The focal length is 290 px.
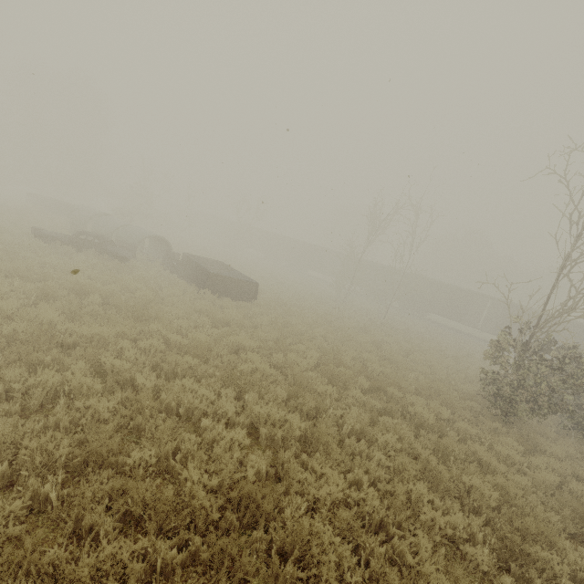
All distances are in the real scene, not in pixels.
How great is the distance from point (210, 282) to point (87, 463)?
11287 mm

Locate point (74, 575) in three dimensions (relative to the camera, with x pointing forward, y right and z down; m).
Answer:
(2.47, -1.84, 2.40)

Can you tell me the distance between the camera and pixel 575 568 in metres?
4.73

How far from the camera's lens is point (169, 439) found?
4.67m

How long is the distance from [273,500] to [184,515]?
4.18 feet

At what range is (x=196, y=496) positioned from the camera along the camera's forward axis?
3.77 m

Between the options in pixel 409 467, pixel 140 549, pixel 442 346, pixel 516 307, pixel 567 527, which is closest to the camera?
pixel 140 549

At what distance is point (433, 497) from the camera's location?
5.34 m

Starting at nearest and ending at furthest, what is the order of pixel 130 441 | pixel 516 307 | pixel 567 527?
pixel 130 441, pixel 567 527, pixel 516 307

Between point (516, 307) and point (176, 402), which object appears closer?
point (176, 402)

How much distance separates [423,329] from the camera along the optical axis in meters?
27.5

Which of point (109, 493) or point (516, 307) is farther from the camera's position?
point (516, 307)

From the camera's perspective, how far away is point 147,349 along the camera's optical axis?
24.1 feet

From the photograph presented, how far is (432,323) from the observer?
113 ft

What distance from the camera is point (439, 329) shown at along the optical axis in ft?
98.7

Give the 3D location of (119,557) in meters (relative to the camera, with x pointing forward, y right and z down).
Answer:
(2.89, -1.71, 2.63)

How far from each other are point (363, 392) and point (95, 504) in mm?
7964

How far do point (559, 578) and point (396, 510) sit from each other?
7.85ft

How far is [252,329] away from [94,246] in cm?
1029

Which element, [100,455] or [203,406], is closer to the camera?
[100,455]

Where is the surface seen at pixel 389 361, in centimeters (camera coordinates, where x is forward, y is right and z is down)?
(1305, 434, 312)
